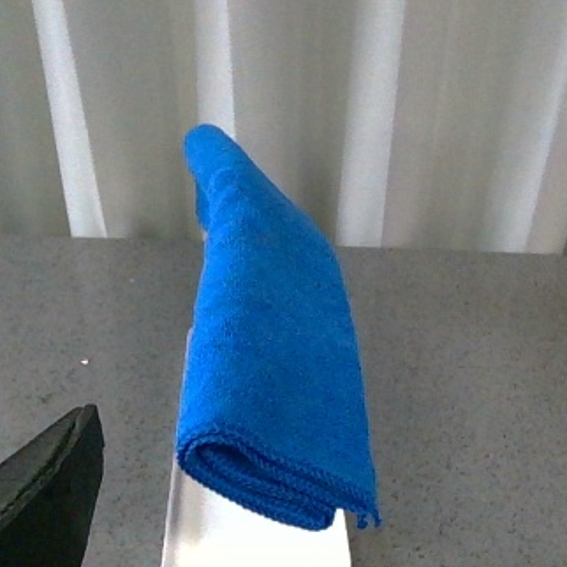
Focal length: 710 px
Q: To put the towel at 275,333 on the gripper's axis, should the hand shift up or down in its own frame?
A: Down.
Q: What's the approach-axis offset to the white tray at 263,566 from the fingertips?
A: Approx. 0.187 m.
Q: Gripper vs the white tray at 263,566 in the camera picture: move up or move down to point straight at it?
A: Down.
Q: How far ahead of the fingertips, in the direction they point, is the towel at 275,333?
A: Approx. 0.191 m.
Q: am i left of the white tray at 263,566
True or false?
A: False.
